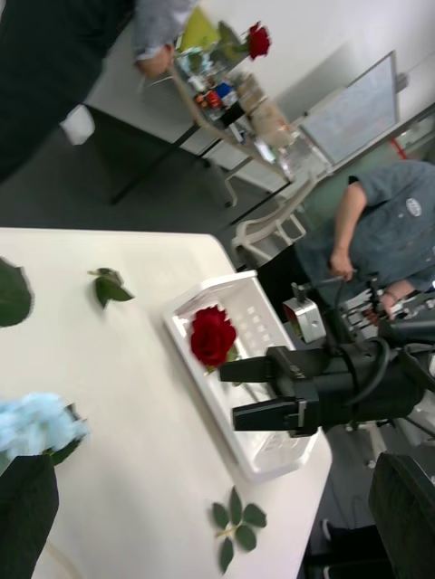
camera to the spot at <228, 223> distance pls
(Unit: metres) Approx. 3.317 m.
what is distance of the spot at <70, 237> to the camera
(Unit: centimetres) Approx. 60.5 cm.
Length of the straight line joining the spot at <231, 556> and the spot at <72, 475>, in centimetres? Approx. 29.6 cm.
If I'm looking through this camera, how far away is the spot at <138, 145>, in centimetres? Approx. 263.7 cm.
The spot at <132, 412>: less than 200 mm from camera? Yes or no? No.
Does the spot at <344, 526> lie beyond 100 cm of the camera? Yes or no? Yes.
